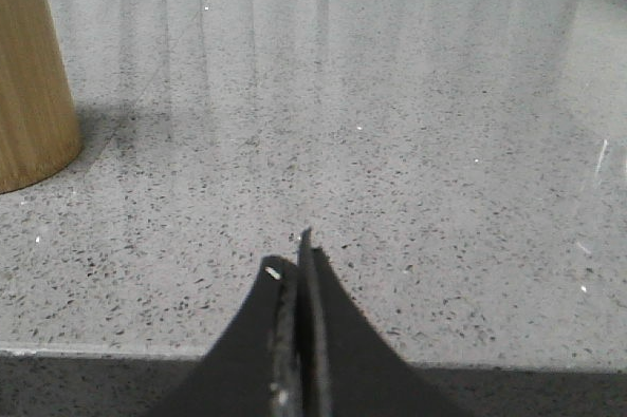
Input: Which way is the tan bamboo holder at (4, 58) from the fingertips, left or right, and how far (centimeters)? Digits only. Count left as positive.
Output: +13.0
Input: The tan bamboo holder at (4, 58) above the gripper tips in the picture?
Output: yes
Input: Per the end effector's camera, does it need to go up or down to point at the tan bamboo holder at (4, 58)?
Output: up
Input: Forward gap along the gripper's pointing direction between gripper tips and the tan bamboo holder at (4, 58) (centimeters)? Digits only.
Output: 13.7
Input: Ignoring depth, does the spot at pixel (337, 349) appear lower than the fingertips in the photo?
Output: yes
